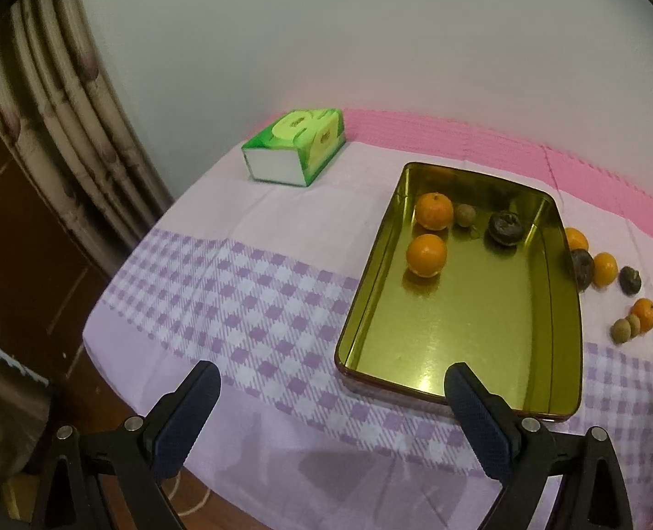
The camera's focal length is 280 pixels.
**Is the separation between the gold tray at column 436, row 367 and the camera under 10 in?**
Yes

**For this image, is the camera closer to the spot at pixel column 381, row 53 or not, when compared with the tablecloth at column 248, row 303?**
No

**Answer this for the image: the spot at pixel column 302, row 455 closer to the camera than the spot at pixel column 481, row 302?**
Yes

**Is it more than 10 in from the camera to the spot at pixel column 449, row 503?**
No

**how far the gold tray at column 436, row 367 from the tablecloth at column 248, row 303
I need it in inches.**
7.3

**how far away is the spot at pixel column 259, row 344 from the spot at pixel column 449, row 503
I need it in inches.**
8.2

